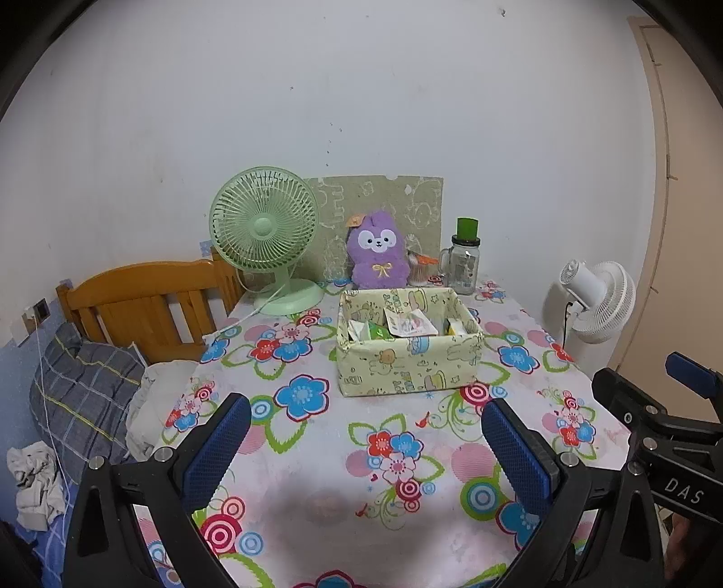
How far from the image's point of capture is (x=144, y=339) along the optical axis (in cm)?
78.1

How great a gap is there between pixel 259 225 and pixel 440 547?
21.57 inches

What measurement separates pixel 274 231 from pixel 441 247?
1.571 ft

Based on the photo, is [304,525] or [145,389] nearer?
[304,525]

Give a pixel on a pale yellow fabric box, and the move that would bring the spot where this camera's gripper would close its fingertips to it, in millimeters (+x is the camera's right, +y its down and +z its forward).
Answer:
[407, 344], offset (54, 0, 213)

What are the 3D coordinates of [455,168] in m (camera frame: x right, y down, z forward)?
(0.247, -0.401, 0.649)

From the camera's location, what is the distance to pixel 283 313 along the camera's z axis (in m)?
0.617

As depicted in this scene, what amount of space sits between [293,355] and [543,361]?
1.521 ft

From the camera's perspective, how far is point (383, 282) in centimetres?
64.5

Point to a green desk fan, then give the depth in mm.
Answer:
(267,235), 483 mm

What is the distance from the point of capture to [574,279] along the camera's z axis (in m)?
0.655

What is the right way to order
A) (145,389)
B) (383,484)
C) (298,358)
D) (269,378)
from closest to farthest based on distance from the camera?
(383,484), (269,378), (298,358), (145,389)

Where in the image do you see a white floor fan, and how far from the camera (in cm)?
[592, 303], 66.4 cm

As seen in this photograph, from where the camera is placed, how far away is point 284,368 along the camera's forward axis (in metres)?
0.455

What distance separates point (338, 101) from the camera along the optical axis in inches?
21.37

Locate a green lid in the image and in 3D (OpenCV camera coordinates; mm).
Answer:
(467,228), at (247, -209, 608)

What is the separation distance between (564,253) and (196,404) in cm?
112.2

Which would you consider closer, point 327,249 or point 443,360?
point 443,360

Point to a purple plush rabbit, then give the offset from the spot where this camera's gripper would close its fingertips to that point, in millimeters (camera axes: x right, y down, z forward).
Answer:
(377, 256), offset (32, -176, 511)

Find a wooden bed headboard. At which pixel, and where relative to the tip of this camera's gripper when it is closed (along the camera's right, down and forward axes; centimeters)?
[149,308], offset (-72.2, -6.2, 59.9)

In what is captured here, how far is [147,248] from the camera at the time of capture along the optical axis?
661mm

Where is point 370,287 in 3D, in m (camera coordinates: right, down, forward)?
(0.015, -0.068, 0.649)

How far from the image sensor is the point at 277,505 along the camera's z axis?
0.800 ft
